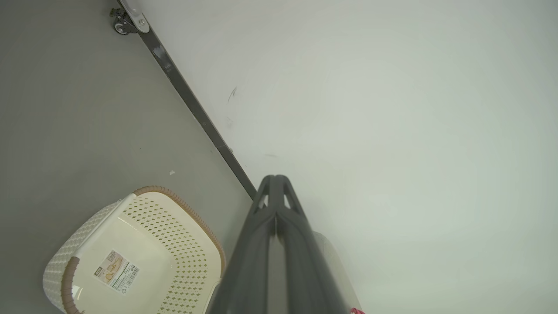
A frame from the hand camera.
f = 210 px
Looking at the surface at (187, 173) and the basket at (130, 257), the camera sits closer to the basket at (130, 257).
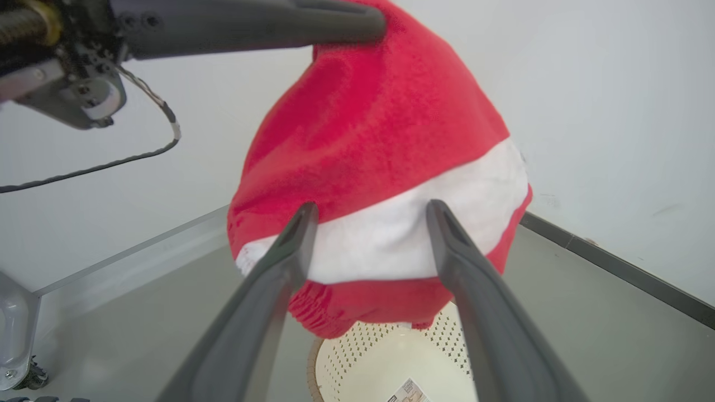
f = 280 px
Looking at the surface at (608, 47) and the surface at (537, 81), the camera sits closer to the surface at (608, 47).
